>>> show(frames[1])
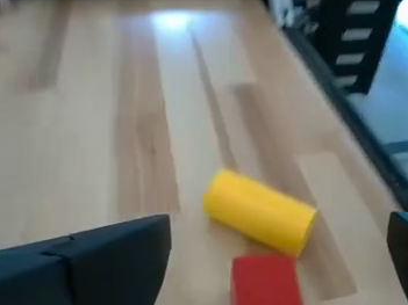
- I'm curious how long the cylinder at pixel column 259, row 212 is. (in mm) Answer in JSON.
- {"answer_mm": 63}
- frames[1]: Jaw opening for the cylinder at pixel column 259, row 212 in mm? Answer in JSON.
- {"answer_mm": 30}
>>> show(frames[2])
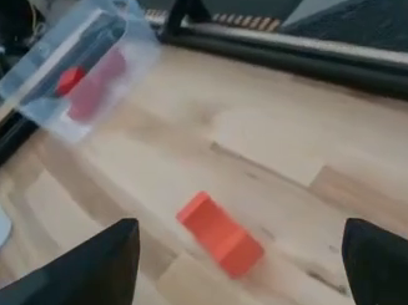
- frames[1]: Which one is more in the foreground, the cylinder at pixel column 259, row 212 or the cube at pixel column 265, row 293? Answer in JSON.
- {"answer": "cube"}
